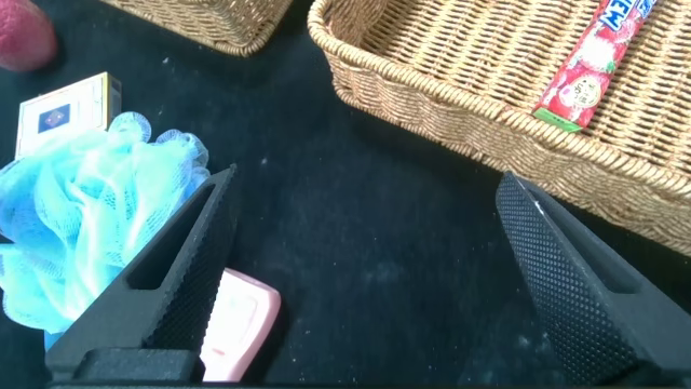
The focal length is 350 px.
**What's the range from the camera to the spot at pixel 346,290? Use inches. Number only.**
9.1

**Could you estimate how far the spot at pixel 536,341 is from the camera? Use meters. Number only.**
0.199

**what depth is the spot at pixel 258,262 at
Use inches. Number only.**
9.9

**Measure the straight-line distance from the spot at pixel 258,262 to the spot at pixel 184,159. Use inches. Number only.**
3.4

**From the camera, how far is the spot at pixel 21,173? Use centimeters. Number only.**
19.7

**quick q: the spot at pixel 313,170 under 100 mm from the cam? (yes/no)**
No.

